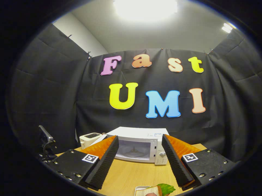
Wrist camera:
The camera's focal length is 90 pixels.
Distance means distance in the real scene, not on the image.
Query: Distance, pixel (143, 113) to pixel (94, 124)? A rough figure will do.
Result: 567 millimeters.
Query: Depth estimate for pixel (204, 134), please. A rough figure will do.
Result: 574 millimeters.
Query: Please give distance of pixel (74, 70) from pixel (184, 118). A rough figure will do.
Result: 1487 millimeters.
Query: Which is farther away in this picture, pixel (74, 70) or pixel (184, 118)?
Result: Pixel (74, 70).
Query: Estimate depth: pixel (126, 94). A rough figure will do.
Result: 899 millimeters.
